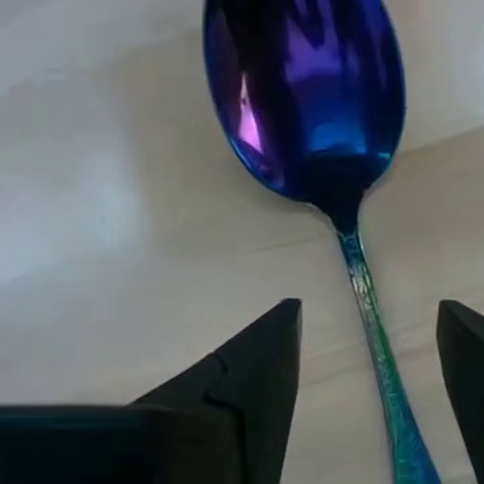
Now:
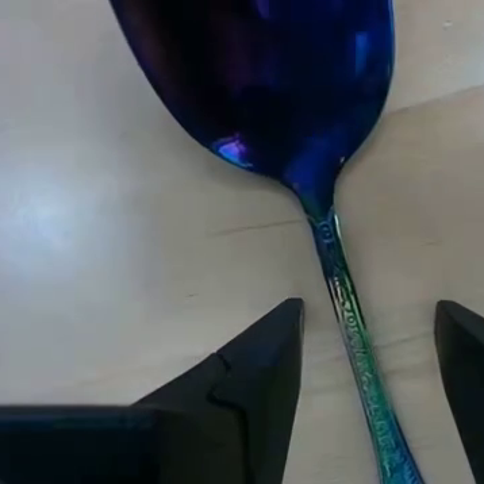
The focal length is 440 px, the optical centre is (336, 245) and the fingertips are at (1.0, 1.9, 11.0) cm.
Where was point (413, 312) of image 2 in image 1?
[421, 303]
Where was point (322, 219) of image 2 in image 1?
[348, 234]
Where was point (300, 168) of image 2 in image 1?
[330, 193]
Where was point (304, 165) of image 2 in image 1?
[334, 191]
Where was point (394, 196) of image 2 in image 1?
[406, 214]
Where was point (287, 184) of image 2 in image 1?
[319, 206]
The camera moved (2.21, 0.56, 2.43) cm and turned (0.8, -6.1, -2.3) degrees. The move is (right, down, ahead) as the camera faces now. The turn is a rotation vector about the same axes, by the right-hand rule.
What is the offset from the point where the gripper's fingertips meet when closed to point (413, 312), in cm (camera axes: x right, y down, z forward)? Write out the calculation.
In image 1: (421, 303)
Lens distortion: small
With the camera's turn undone = (421, 303) rotated by (-0.8, 6.1, 2.3) degrees = (468, 315)
Parallax in x = 468 - 413 = 55 px
Pixels from centre = 468 - 336 = 132 px
Depth = (focal length · move right - pixels from centre · move ahead) / parallax = (440 · 2.21 - 132 · 2.43) / 55 = (972.4 - 320.76) / 55 = 651.64 / 55 = 11.8 cm
Right of the camera = (x - centre x) · depth / focal length = (413 - 336) · 11.8 / 440 = 2.1 cm
Down from the camera = (y - centre y) · depth / focal length = (312 - 245) · 11.8 / 440 = 1.8 cm
Offset = (right, down, depth) - fingertips = (2.1, 1.8, 11.8) - (1.0, 1.9, 11.0) = (1.1, -0.1, 0.8) cm
Between the fingers? maybe
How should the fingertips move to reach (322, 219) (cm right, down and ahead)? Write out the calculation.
In image 1: (348, 234)
Lens distortion: small
With the camera's turn undone = (348, 234) rotated by (-0.8, 6.1, 2.3) degrees = (395, 242)
Parallax in x = 395 - 322 = 73 px
Pixels from centre = 395 - 336 = 59 px
Depth = (focal length · move right - pixels from centre · move ahead) / parallax = (440 · 2.21 - 59 · 2.43) / 73 = (972.4 - 143.37) / 73 = 829.03 / 73 = 11.4 cm
Right of the camera = (x - centre x) · depth / focal length = (322 - 336) · 11.4 / 440 = -0.4 cm
Down from the camera = (y - centre y) · depth / focal length = (219 - 245) · 11.4 / 440 = -0.7 cm
Offset = (right, down, depth) - fingertips = (-0.4, -0.7, 11.4) - (1.0, 1.9, 11.0) = (-1.4, -2.6, 0.4) cm
Between the fingers? no
